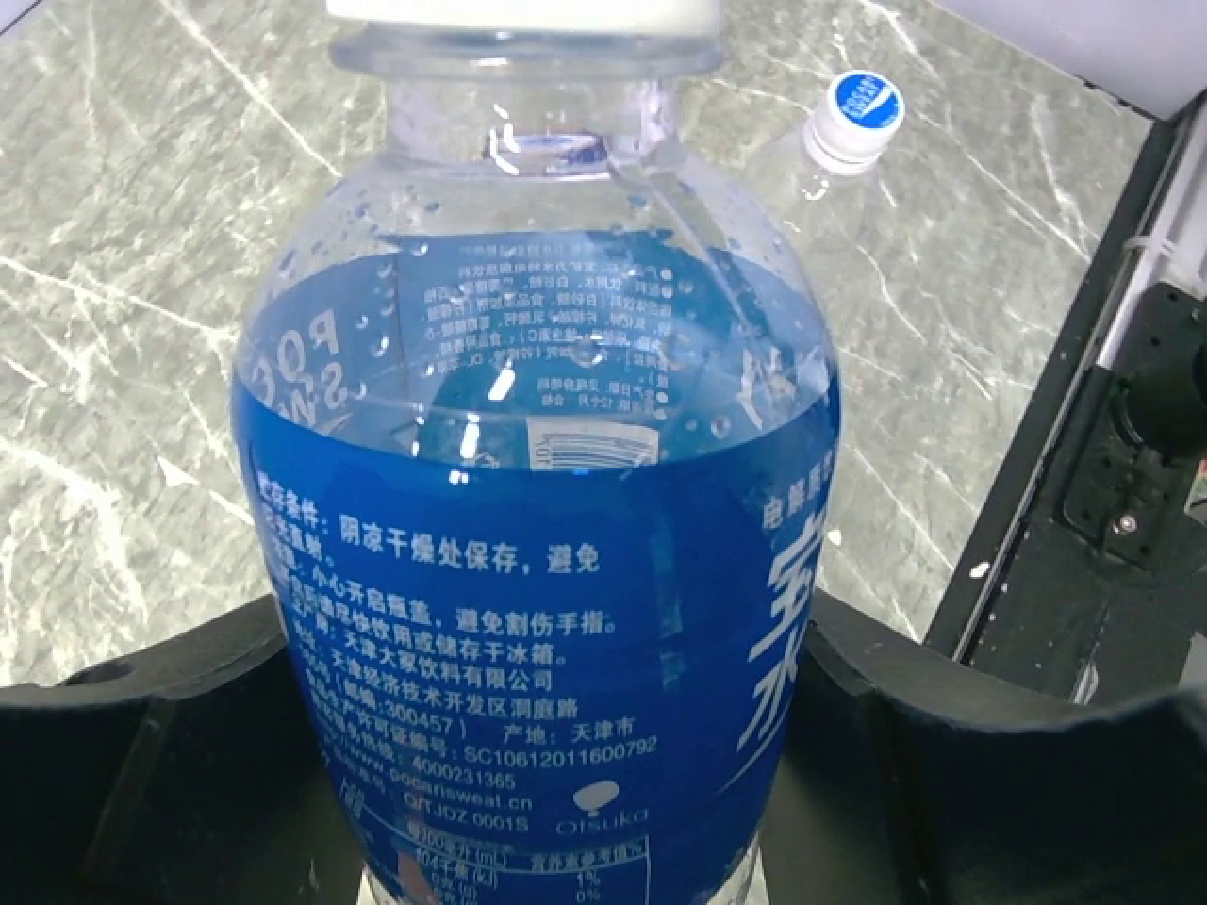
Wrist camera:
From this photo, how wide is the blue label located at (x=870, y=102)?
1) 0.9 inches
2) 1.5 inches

1

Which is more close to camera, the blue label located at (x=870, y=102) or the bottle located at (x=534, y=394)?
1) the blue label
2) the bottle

2

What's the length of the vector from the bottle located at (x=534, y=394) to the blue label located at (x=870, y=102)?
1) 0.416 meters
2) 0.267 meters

2

